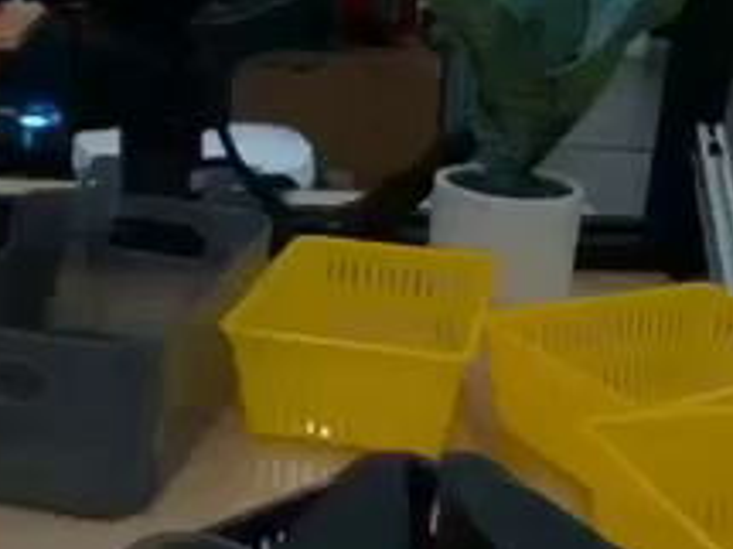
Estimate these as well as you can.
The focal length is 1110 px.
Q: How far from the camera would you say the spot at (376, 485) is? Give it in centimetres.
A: ~9.5 centimetres
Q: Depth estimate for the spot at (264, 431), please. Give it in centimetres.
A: ~51.6 centimetres
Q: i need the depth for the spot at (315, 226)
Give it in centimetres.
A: ~78.9 centimetres
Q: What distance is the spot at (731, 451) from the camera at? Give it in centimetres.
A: ~46.0 centimetres
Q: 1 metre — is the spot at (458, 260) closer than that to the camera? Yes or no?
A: yes
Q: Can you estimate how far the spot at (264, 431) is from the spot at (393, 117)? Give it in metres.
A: ~1.981 metres
